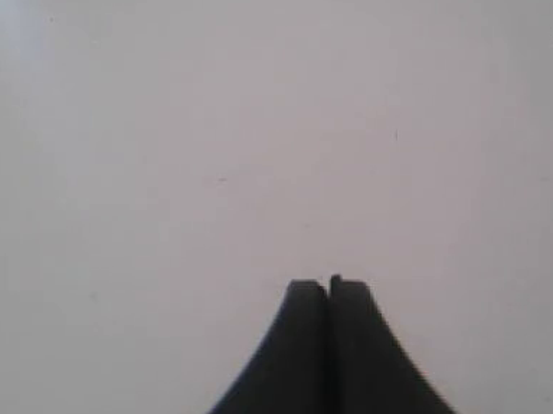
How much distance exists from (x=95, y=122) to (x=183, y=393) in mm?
169

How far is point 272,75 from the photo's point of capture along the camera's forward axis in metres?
0.39

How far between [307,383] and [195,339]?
0.633ft

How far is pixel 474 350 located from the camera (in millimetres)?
258

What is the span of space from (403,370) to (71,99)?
1.097 ft

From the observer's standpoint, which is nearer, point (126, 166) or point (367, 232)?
point (367, 232)

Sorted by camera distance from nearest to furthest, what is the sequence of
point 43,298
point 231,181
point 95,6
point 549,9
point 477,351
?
point 477,351, point 43,298, point 231,181, point 549,9, point 95,6

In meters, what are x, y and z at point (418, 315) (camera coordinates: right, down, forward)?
(0.054, 0.041, 0.271)

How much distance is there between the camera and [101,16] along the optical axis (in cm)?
44.8

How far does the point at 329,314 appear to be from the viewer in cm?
10.4

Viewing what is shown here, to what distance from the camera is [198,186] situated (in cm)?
33.2

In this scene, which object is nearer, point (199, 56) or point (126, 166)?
point (126, 166)

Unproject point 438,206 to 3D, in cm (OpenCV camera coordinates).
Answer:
(7.1, 0.0, 30.8)

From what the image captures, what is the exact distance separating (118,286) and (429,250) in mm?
127

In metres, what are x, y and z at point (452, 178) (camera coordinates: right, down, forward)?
(0.080, -0.013, 0.319)

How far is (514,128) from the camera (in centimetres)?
33.7

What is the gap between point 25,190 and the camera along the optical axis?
34.2 cm

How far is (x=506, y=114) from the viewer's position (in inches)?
13.60

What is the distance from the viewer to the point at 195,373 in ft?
0.87

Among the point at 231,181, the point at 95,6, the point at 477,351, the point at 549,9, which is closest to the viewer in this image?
the point at 477,351

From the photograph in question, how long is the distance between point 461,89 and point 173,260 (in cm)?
17.3

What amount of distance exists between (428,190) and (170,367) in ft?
0.44
